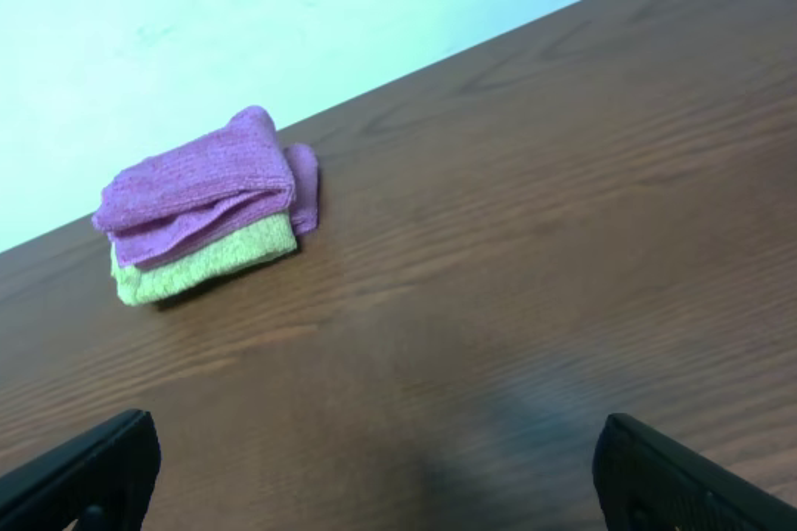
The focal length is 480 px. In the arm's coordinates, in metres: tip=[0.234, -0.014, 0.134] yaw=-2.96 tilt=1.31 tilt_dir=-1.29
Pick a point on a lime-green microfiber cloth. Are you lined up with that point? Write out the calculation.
Lime-green microfiber cloth: at (260, 242)
Going straight down, the gripper lands: below the picture
Offset right in the picture: about -0.131 m
Offset up in the picture: about 0.243 m
Picture right, in the arm's axes = (cos(yaw), sin(yaw)) = (cos(-2.96), sin(-2.96)) = (-0.984, -0.181)
Picture up, in the arm's axes = (-sin(yaw), cos(yaw)) = (0.181, -0.984)
Move = offset right * picture right + offset up * picture up = -0.131 * (-0.984, -0.181) + 0.243 * (0.181, -0.984) = (0.173, -0.215) m
Target = tip + move = (0.234, -0.014) + (0.173, -0.215) = (0.407, -0.229) m
Distance to move = sqrt(0.173^2 + (-0.215)^2) = 0.276 m
Lined up (within 0.02 m)? 0.276 >= 0.02, so no
